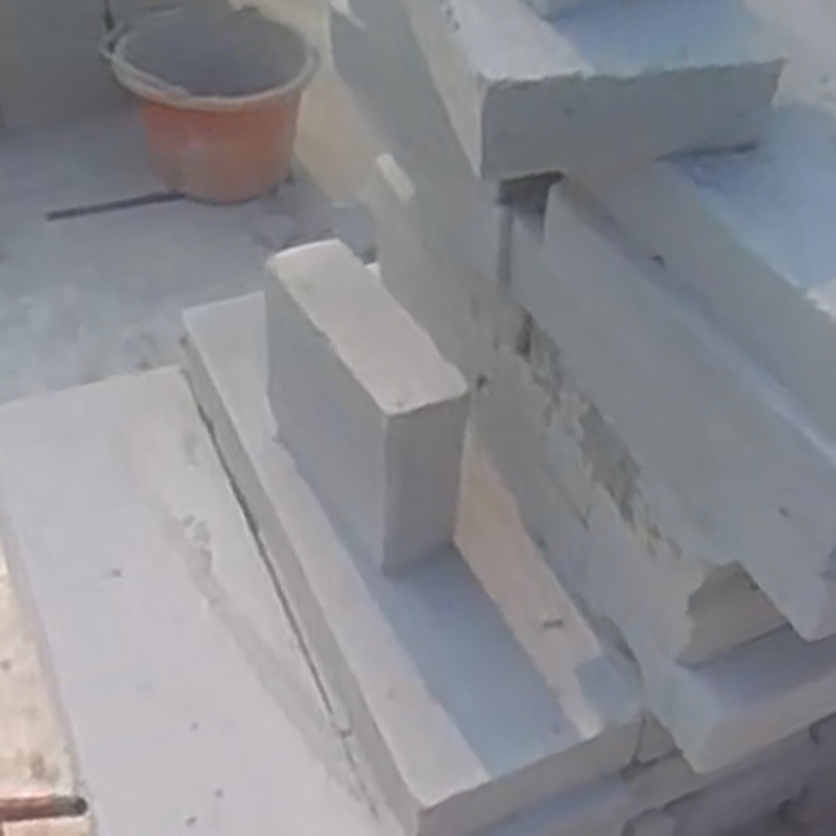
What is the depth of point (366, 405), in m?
1.15
